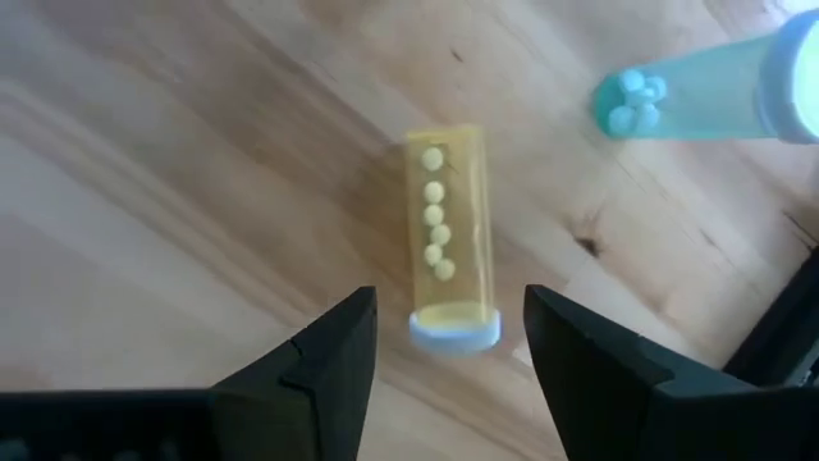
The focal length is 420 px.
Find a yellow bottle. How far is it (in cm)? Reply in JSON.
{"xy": [451, 243], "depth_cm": 13.1}
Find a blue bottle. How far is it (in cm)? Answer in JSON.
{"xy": [717, 92], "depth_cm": 9.9}
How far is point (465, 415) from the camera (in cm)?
14.9
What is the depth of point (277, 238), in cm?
12.2
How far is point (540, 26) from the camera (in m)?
0.129
